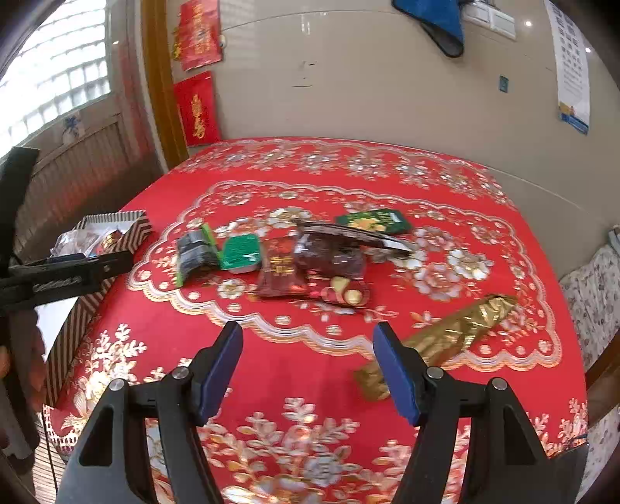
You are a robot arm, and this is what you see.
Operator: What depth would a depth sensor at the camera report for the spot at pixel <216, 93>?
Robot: 57.5 cm
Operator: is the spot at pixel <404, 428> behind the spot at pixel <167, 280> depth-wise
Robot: no
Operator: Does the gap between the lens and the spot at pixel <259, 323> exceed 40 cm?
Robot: no
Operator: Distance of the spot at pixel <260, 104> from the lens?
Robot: 58.5 cm
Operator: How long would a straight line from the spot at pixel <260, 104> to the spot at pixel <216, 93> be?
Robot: 16.2 cm
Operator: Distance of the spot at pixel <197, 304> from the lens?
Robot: 22.8 cm
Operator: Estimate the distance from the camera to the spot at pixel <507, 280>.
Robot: 22.5 cm
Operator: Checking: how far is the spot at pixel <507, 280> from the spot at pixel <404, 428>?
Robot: 22.7 cm
